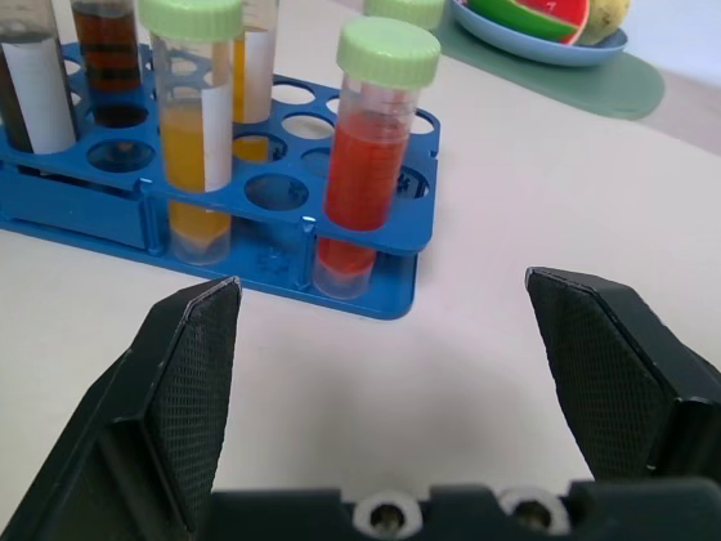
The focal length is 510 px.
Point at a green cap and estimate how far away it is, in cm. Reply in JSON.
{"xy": [385, 52], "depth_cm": 16.4}
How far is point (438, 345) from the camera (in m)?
0.24
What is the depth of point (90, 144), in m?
0.23
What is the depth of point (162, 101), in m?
0.19
